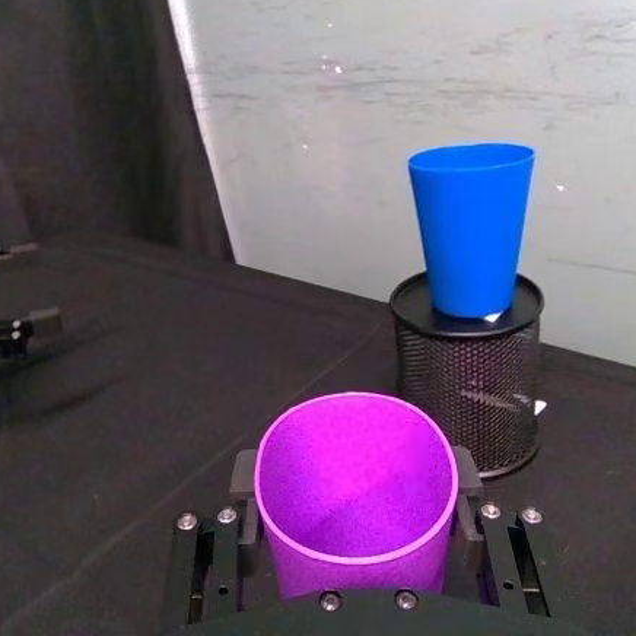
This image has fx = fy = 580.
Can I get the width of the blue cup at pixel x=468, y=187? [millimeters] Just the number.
50
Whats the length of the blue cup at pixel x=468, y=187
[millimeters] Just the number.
97
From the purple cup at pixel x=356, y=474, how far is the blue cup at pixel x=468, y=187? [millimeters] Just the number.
154
